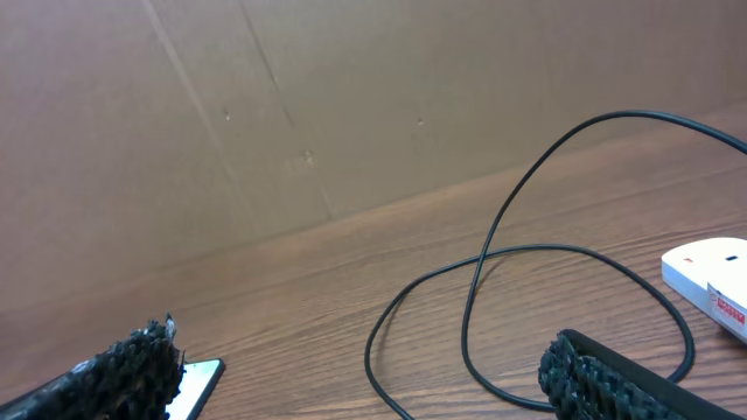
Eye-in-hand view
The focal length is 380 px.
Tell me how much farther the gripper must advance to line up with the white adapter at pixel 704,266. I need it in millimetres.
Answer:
166 millimetres.
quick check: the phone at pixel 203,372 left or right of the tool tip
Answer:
Left.
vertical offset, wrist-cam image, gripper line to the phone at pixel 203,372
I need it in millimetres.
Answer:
Down by 256 millimetres.
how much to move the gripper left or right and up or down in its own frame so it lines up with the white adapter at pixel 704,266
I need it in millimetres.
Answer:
Right by 248 millimetres, down by 84 millimetres.
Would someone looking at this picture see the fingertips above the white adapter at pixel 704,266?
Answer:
No.
